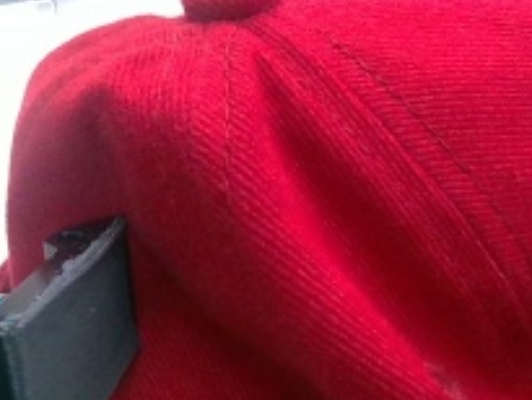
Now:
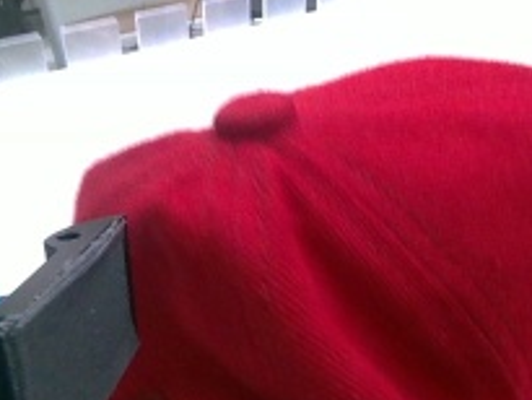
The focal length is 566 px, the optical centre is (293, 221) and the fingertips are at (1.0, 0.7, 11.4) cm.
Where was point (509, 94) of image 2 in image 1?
out of view
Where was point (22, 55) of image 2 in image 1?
out of view
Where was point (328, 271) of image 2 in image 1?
[310, 174]
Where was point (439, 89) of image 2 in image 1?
out of view
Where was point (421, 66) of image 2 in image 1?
out of view
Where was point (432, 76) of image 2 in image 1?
out of view
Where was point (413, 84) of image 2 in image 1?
out of view
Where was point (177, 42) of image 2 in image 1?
out of view
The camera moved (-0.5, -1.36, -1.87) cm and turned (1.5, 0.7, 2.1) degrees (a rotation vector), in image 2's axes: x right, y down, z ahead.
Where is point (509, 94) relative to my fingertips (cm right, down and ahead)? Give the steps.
In image 1: out of view, so can't triangulate
Estimated depth ≈ 12.7 cm
Right of the camera = (x - centre x) * depth / focal length = (509 - 293) * 12.7 / 566 = 4.8 cm
Down from the camera = (y - centre y) * depth / focal length = (94 - 221) * 12.7 / 566 = -2.8 cm
Offset = (right, down, depth) - fingertips = (4.8, -2.8, 12.7) - (1.0, 0.7, 11.4) = (3.8, -3.5, 1.3) cm
Between the fingers? no
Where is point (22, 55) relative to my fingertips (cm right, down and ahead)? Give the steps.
In image 1: out of view, so can't triangulate
Estimated depth ≈ 27.3 cm
Right of the camera = (x - centre x) * depth / focal length = (22 - 293) * 27.3 / 566 = -13.1 cm
Down from the camera = (y - centre y) * depth / focal length = (55 - 221) * 27.3 / 566 = -8.0 cm
Offset = (right, down, depth) - fingertips = (-13.1, -8.0, 27.3) - (1.0, 0.7, 11.4) = (-14.1, -8.7, 15.9) cm
Between the fingers? no
